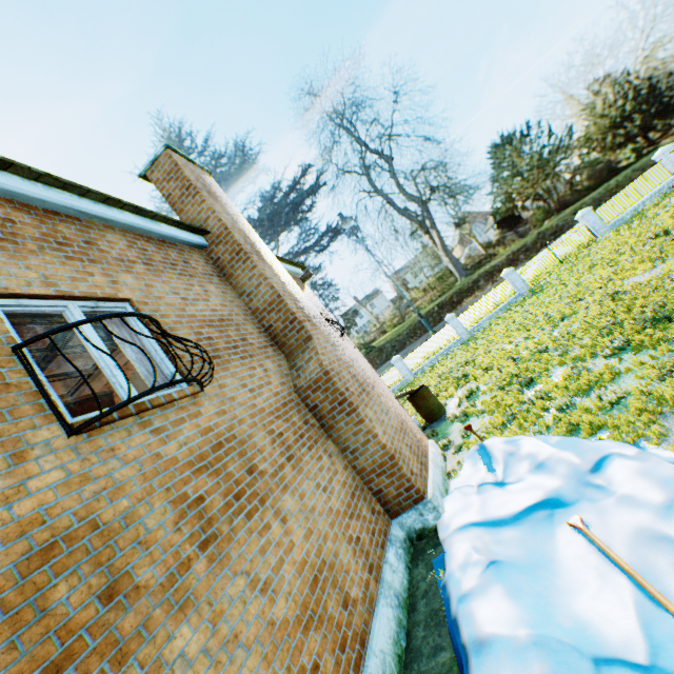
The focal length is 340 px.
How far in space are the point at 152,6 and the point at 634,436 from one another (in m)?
78.8

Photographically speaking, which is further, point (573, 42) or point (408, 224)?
point (408, 224)

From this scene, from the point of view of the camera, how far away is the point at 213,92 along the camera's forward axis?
62.6 m

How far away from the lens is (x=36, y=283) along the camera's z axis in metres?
4.09

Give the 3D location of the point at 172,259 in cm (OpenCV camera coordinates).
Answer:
(-345, -162, 706)

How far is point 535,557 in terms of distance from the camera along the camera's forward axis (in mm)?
3025

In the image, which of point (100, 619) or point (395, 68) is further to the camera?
point (395, 68)

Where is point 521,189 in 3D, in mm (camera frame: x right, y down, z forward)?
(35014, -28031, 63844)

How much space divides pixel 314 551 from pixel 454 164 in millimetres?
75779

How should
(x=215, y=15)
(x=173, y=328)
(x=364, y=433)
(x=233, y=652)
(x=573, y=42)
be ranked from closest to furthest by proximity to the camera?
1. (x=233, y=652)
2. (x=173, y=328)
3. (x=364, y=433)
4. (x=573, y=42)
5. (x=215, y=15)

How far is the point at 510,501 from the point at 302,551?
2748mm

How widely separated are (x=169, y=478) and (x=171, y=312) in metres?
3.06

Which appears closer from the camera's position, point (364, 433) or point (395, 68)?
point (364, 433)

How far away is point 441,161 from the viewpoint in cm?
6706

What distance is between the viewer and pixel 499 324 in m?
19.7

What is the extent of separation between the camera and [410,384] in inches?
1007

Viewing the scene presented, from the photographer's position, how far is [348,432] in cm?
710

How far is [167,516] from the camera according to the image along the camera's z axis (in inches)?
138

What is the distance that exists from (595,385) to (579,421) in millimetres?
1245

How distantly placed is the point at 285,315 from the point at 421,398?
24.8ft

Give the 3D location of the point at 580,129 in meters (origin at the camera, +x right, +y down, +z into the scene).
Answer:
(39.47, -33.68, 54.56)

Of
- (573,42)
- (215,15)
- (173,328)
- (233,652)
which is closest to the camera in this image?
(233,652)

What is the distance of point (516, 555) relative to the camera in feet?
10.1
